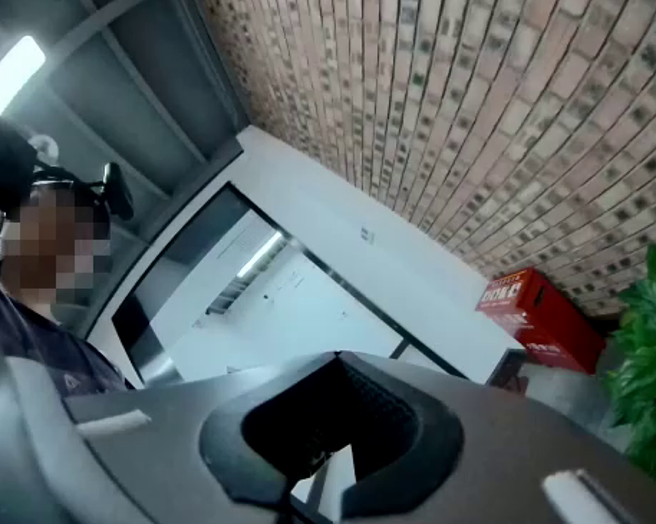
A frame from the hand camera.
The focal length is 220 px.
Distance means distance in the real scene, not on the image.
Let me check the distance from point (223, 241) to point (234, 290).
2.273m
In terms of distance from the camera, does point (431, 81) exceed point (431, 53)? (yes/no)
yes
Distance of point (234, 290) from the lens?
4.232m
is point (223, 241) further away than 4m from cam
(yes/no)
no
